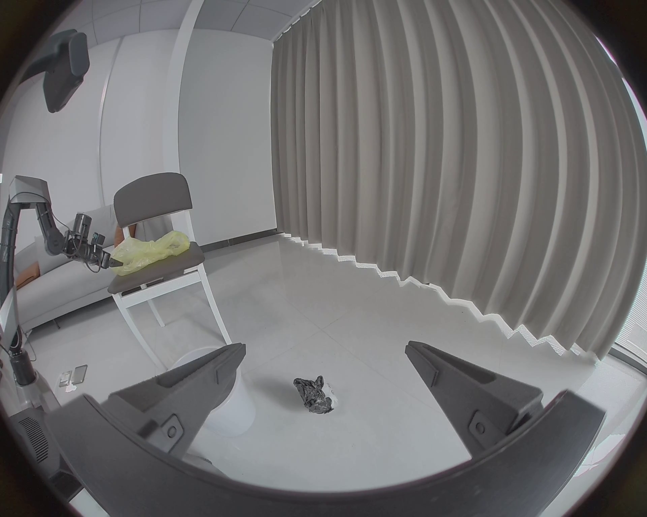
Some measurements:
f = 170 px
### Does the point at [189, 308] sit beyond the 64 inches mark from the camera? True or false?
false

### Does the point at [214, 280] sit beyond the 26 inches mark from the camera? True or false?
true

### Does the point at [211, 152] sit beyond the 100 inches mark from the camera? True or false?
false

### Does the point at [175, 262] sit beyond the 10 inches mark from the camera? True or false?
true

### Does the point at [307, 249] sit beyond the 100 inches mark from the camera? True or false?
false

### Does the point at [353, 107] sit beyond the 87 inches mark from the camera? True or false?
false

